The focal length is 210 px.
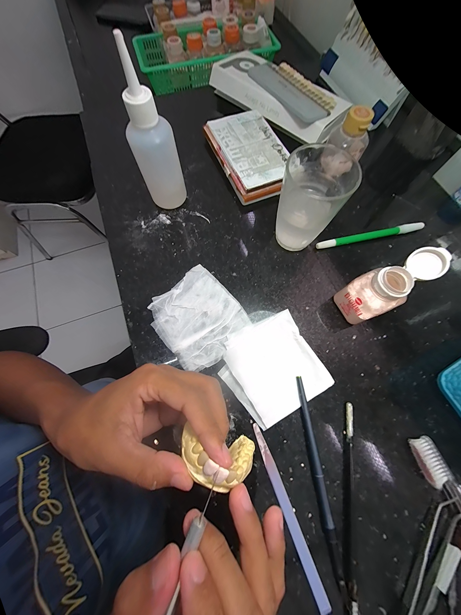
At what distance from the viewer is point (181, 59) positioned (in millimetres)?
435

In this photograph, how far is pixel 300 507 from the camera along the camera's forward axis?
0.183 metres

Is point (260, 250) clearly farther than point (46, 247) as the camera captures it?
No

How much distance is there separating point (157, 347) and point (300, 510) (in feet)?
0.656

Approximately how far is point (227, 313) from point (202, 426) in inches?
5.10

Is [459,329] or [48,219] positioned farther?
[48,219]

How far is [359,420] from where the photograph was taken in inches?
8.04

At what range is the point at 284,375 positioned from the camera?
214 mm

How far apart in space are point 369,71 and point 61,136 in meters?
1.155

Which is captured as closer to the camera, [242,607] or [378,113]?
[242,607]

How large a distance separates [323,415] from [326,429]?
0.038 feet

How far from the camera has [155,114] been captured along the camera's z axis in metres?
0.193

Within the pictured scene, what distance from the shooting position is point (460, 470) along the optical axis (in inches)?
7.65

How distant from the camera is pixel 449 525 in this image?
17.7 centimetres

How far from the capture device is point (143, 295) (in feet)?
0.803

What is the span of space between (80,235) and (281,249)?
126.8 centimetres

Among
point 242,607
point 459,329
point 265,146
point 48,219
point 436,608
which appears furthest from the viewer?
point 48,219

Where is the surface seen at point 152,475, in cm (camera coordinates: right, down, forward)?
(-4.8, 10.2, 12.6)

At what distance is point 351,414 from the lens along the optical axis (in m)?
0.202

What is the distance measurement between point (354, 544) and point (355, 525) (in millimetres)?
12

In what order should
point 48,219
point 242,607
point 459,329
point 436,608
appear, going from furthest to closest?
point 48,219
point 459,329
point 436,608
point 242,607

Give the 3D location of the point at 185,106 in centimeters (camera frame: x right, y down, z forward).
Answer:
(-7.8, -34.5, 35.5)

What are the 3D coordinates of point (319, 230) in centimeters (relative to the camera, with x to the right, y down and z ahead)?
(10.1, -8.8, 23.6)
